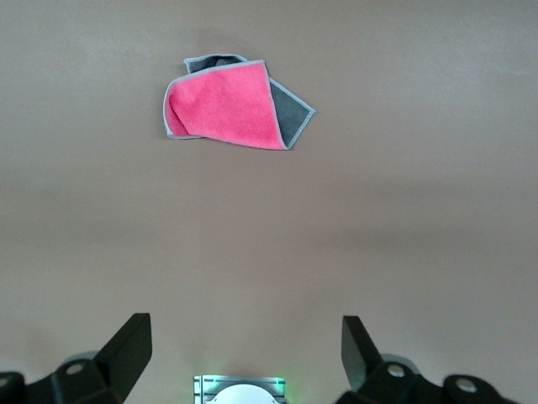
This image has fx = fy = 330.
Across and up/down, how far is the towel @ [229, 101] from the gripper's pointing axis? Left 0.053m; up 0.179m
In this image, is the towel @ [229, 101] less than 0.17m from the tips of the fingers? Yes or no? No
